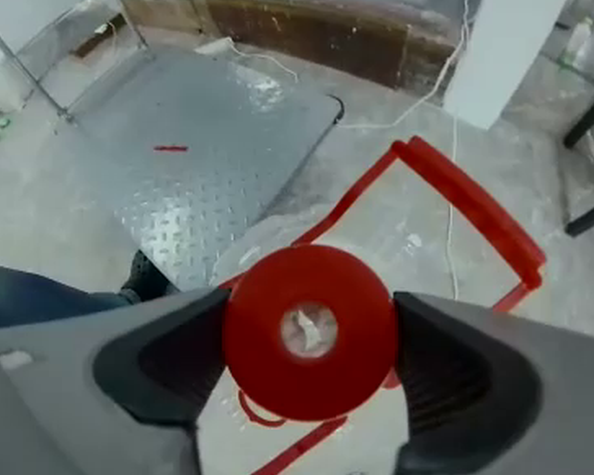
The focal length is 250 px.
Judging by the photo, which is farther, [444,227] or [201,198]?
[444,227]

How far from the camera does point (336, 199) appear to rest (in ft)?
2.464

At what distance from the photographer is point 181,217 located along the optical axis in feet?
1.890

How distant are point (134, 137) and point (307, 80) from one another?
72.1cm

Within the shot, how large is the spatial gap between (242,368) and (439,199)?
0.792m

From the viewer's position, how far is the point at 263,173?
0.583 metres

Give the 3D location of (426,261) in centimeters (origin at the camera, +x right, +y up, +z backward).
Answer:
(36.6, -8.3, -66.9)

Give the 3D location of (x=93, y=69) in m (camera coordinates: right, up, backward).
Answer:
(-1.483, 1.071, -1.208)

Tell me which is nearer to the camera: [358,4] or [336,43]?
[358,4]

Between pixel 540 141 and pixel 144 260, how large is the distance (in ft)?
4.926

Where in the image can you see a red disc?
(310, 335)

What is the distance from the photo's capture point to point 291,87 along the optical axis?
2.147 ft

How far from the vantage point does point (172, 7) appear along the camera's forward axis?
0.999 meters

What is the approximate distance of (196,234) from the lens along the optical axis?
560 millimetres

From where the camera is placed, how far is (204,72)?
72.7cm

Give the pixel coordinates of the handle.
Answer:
(472, 209)

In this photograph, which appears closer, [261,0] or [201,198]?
[201,198]

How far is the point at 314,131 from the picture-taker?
602mm

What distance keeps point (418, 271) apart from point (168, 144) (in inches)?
31.64
